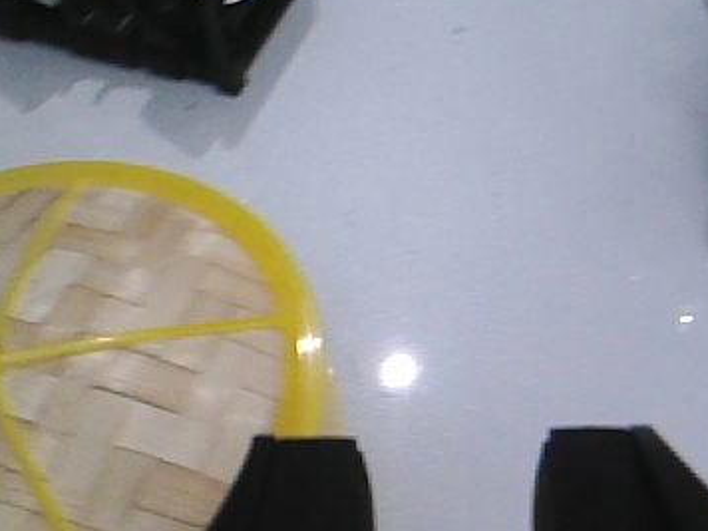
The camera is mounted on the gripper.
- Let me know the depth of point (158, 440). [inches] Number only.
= 13.0
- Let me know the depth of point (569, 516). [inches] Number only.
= 3.9
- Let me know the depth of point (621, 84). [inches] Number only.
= 23.9
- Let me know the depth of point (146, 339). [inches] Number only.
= 13.9
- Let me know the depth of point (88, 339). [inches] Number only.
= 13.8
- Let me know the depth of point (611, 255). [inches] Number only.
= 21.1
